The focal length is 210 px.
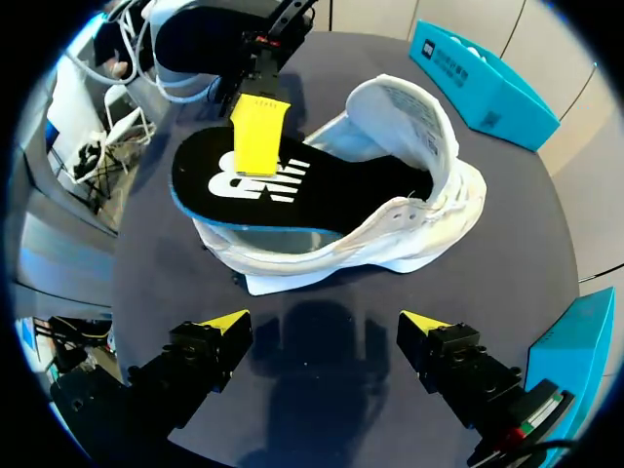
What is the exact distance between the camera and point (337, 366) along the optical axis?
6.78 inches

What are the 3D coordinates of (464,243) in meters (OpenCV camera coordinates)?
(0.172, 0.004, 0.213)

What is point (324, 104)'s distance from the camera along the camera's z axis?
11.03 inches

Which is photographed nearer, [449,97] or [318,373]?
[318,373]

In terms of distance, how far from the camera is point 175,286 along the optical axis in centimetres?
19.0

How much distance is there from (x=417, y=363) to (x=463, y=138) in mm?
369

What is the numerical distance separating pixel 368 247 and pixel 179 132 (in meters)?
0.39

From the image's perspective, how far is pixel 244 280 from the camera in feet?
0.64

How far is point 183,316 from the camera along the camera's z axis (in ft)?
0.59

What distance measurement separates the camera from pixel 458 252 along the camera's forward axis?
0.686ft

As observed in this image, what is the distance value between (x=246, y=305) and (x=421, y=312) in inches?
7.12

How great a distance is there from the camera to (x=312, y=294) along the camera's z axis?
0.636 ft

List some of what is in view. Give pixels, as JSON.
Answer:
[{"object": "insole", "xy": [322, 190]}, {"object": "shoe", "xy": [420, 195]}]

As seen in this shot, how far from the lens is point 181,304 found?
0.18 m

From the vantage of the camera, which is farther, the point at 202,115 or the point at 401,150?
the point at 202,115

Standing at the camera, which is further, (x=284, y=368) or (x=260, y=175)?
(x=284, y=368)

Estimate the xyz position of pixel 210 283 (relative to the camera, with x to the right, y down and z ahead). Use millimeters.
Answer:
(-125, 47, 194)

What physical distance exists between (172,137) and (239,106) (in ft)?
1.09
